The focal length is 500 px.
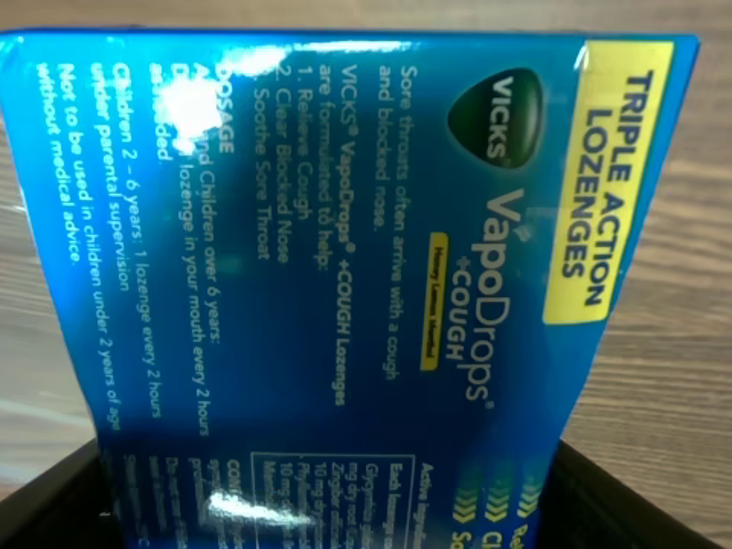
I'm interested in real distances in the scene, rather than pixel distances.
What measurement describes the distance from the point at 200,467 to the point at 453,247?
0.048 m

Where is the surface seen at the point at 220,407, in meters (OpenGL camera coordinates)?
(-0.020, -0.018, -0.067)

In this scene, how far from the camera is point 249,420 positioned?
0.068 meters

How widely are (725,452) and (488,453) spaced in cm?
23.6

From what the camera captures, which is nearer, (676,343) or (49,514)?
(49,514)

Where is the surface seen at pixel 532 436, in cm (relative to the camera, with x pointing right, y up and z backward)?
(2.4, -2.3, -7.2)

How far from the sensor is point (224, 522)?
7.4 cm

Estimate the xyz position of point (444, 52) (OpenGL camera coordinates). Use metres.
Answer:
(0.008, 0.024, -0.053)

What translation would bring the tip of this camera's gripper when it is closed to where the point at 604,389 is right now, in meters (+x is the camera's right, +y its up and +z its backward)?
(0.120, -0.020, -0.149)

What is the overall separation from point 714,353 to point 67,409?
12.91 inches

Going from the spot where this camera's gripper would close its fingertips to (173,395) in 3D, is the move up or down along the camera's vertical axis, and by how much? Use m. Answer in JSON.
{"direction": "up", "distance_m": 0.018}

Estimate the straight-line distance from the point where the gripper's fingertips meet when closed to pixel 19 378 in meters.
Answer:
0.252

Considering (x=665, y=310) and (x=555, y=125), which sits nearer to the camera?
(x=555, y=125)

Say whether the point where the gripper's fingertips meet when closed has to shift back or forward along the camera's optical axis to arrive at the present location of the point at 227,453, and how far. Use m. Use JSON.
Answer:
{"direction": "back", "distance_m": 0.025}

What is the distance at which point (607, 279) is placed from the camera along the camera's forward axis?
0.065 meters

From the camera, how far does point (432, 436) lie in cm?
7.1

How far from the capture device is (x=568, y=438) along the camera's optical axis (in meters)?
0.249

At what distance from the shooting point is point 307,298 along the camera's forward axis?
0.203ft

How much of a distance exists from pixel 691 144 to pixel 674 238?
1.60 inches

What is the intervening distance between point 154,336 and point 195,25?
209 millimetres

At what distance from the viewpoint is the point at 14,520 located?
5.7cm

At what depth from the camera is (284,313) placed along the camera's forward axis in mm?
63

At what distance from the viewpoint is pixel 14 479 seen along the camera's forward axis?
0.897ft

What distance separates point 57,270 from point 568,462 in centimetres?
7.7
